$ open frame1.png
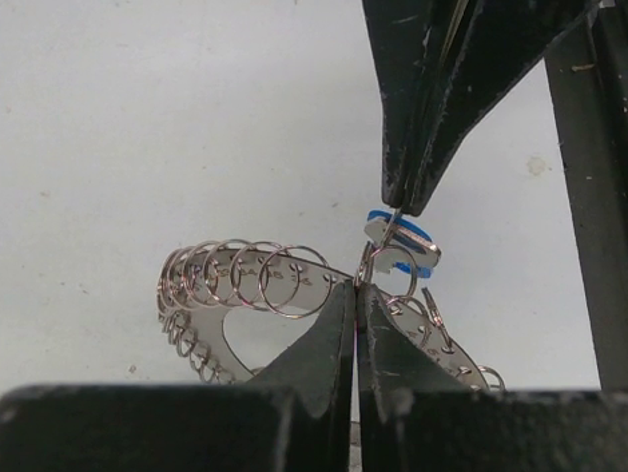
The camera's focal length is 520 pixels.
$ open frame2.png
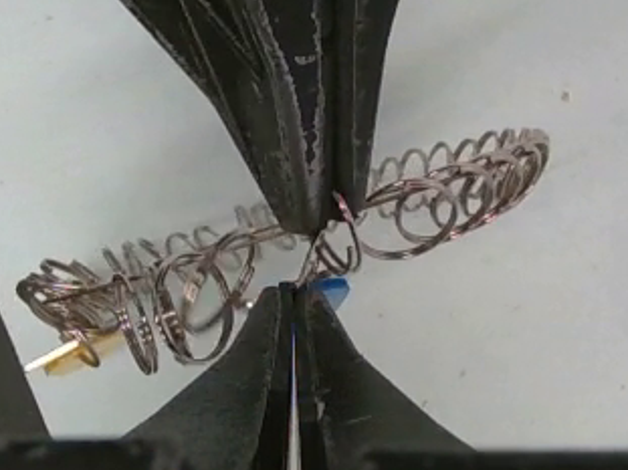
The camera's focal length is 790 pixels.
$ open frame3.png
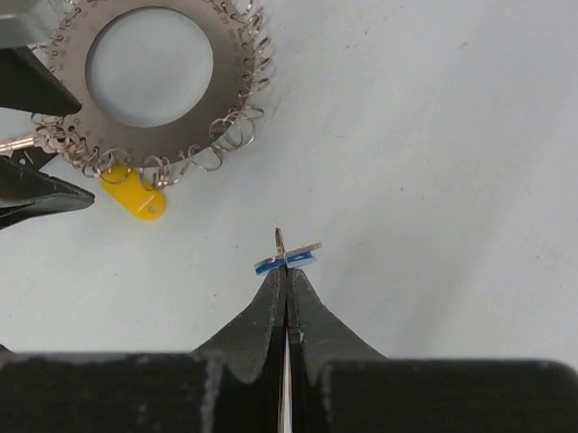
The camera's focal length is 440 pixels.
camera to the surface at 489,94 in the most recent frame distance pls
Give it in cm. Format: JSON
{"estimate_cm": 28.3}

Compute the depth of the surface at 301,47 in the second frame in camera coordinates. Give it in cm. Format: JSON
{"estimate_cm": 11.3}

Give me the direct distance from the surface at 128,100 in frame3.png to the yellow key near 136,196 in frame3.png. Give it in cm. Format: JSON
{"estimate_cm": 6.7}

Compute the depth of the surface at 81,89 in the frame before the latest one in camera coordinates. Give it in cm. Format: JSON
{"estimate_cm": 30.4}

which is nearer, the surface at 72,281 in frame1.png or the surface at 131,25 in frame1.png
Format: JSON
{"estimate": "surface at 72,281 in frame1.png"}

